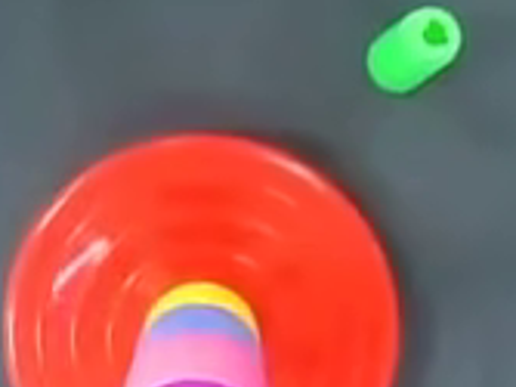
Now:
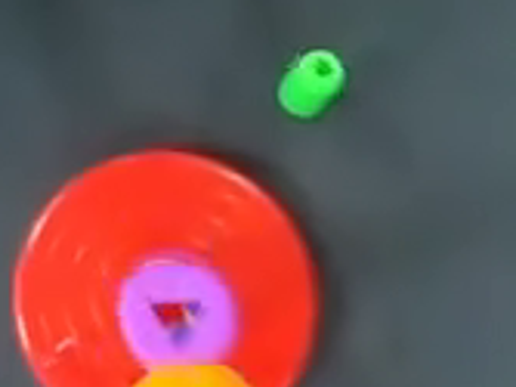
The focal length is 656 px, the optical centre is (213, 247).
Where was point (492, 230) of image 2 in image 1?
out of view
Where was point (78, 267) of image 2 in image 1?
[88, 280]
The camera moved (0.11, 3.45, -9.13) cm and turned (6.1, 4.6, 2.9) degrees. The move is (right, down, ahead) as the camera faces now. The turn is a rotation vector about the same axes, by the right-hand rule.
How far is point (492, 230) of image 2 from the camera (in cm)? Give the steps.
In image 1: out of view, so can't triangulate
Estimated depth ≈ 39.7 cm
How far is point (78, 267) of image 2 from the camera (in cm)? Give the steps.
In image 1: (88, 280)
Lens distortion: small
Without the rotation = (88, 280) rotated by (-6.1, -4.6, -2.9) degrees = (34, 360)
Parallax in y = 360 - 267 = 93 px
Pixels from centre = 360 - 247 = 113 px
Depth = (focal length * move down - pixels from centre * move ahead) / parallax = (656 * 3.45 - 113 * (-9.13)) / 93 = (2263.2 - (-1031.69)) / 93 = 3294.89 / 93 = 35.4 cm
